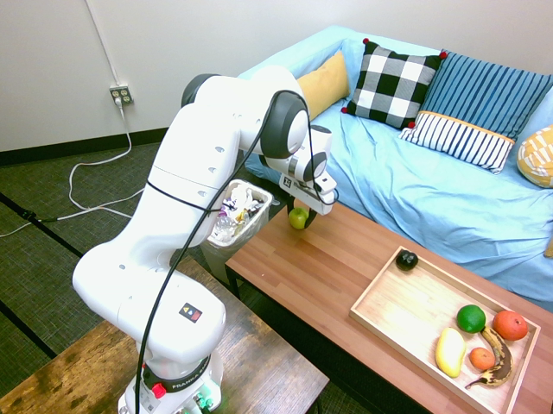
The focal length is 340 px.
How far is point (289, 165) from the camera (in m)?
0.93
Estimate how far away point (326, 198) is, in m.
1.03
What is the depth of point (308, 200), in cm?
108.7
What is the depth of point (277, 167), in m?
0.95
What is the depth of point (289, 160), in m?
0.92
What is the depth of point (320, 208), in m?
1.06
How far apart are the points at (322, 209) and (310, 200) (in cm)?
5.1
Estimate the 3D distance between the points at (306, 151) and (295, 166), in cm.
5.0
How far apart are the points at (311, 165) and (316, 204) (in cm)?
19.6
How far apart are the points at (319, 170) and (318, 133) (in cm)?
10.3
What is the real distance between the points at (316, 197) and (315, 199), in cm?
0.9
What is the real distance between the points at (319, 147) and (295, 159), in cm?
8.0
